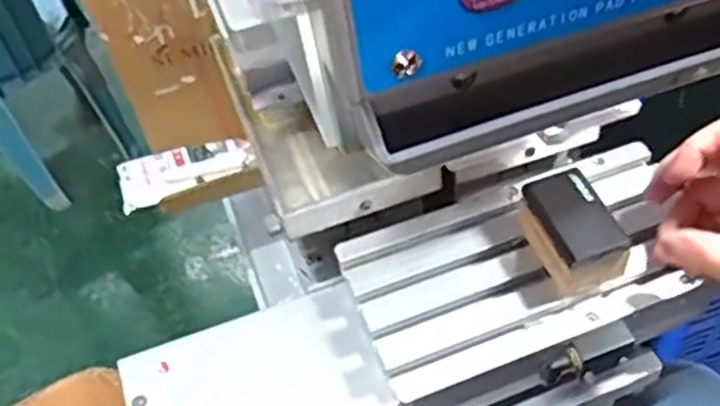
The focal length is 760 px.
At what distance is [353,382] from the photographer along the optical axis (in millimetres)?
477

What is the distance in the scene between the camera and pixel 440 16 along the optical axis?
0.224 m

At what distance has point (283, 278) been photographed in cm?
73.6

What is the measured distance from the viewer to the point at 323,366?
0.488 metres

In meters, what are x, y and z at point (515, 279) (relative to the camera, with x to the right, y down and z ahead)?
(0.102, 0.050, 0.485)

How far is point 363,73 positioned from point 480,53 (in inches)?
1.46

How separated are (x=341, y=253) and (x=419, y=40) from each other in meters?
0.303

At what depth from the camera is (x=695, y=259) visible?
41.8 centimetres

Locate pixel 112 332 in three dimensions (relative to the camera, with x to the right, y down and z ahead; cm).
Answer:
(-47.5, 25.8, 156.2)

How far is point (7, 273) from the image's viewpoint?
1685 millimetres

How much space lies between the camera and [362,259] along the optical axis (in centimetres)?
51.7

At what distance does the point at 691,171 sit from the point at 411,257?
0.619 ft

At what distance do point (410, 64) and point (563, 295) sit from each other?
0.285 meters

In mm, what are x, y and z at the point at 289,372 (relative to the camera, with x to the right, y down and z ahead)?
(-44, 108, 491)

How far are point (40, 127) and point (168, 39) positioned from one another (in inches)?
57.51

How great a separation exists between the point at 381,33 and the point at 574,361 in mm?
293

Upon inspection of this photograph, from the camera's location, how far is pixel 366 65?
0.746ft

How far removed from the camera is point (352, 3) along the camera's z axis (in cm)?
21.2
